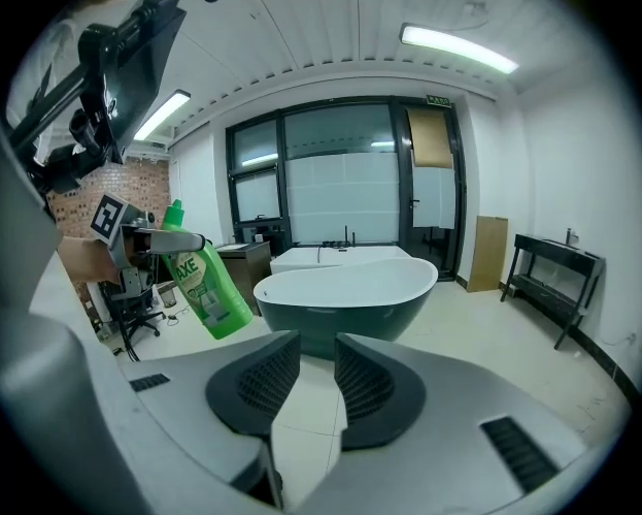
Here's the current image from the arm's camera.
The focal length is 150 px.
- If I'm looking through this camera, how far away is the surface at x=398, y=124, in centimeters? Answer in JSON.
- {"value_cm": 148.9}
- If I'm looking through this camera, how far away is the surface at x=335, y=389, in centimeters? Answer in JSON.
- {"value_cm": 77.4}
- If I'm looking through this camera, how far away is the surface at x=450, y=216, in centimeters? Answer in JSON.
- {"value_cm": 169.9}
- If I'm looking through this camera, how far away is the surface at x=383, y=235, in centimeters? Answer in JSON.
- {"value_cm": 197.5}
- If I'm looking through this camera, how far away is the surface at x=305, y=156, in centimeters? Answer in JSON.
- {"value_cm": 187.2}
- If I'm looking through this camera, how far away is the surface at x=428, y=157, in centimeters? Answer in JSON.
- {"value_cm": 154.7}
